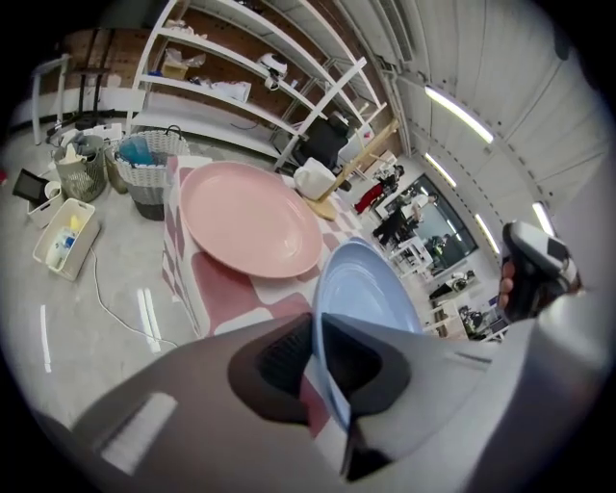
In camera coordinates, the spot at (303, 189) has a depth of 0.39 meters.
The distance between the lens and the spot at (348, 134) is 2.24 meters.
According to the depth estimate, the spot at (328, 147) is 1.85 meters from the camera.
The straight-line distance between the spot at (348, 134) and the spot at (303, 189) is 2.73 meters.
